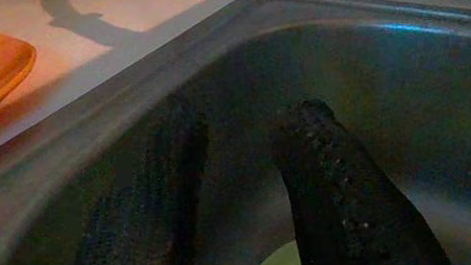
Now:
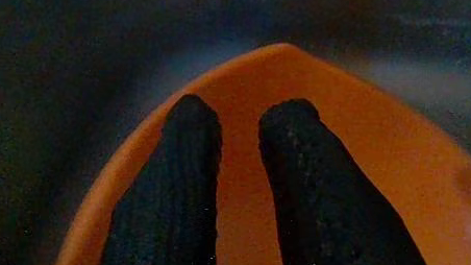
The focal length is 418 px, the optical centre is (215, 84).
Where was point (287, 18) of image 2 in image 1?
[407, 155]
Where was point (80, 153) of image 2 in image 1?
[214, 240]
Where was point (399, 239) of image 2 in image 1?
on the gripper
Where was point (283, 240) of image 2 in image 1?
on the gripper
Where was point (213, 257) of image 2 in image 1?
on the gripper
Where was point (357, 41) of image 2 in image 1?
out of view
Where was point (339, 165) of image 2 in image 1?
on the gripper
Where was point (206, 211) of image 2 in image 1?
on the gripper
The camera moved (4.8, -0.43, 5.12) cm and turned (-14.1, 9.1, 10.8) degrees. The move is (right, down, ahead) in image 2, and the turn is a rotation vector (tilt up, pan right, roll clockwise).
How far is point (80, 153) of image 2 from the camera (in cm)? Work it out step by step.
Same point in image 1: (214, 240)
Lens distortion: small
Corrected for the turn = (214, 240) rotated by (14.1, -9.1, -10.8) degrees = (168, 135)
Parallax in x = 168 − 80 = 88 px
Pixels from centre = 168 − 215 = -47 px
Depth = (focal length × move right − pixels from centre × move ahead) / parallax = (418 × 4.8 − (-47) × 5.12) / 88 = (2006.4 − (-240.64)) / 88 = 2247.04 / 88 = 25.5 cm
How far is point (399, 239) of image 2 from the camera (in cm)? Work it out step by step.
Same point in image 1: it moves with the camera, so can't triangulate
Depth ≈ 6.0 cm
